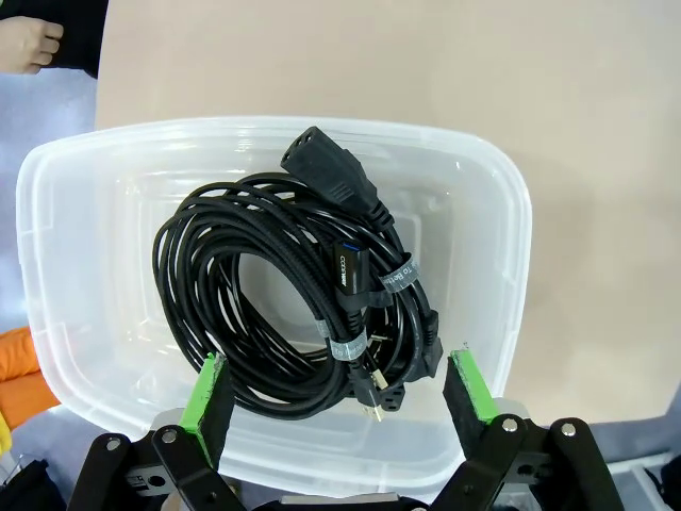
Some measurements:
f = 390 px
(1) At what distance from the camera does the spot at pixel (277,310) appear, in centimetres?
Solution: 31
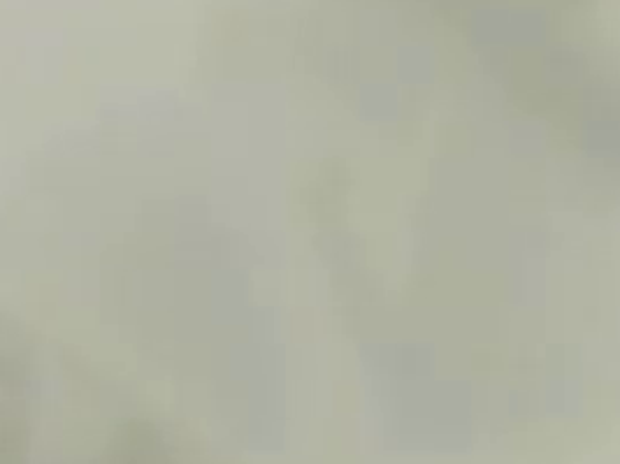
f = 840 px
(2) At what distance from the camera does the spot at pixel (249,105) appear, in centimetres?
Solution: 49
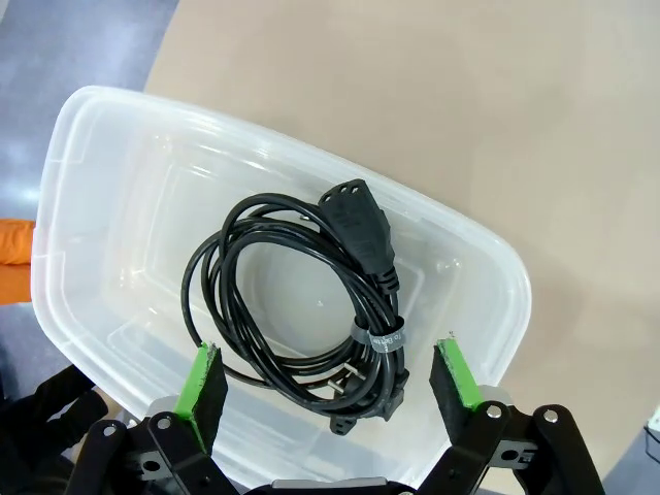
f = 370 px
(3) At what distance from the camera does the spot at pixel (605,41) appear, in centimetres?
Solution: 21
